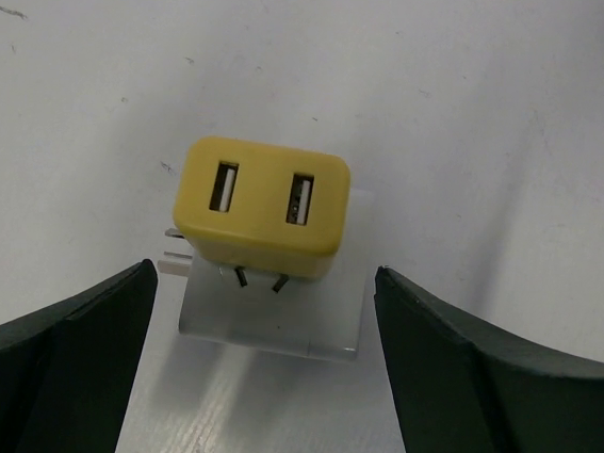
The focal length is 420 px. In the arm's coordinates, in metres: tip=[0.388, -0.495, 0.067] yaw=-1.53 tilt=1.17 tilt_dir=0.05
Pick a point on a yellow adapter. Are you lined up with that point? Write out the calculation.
Yellow adapter: pixel (259, 206)
Going straight down, the gripper lands at: (264, 275)
Offset right in the image: about 0.002 m
Offset up in the image: about 0.005 m
Image right, in the arm's axes = (cos(yaw), sin(yaw)) = (cos(-1.53), sin(-1.53)) = (0.041, -0.999)
Image up, in the arm's axes = (-sin(yaw), cos(yaw)) = (0.999, 0.041)
Move = offset right * image right + offset up * image up = 0.002 * (0.041, -0.999) + 0.005 * (0.999, 0.041) = (0.005, -0.002) m
New position = tip + move = (0.388, -0.495) + (0.005, -0.002) = (0.393, -0.497) m
Distance to move = sqrt(0.005^2 + (-0.002)^2) = 0.005 m
Lined up (within 0.02 m)? 0.005 < 0.02, so yes
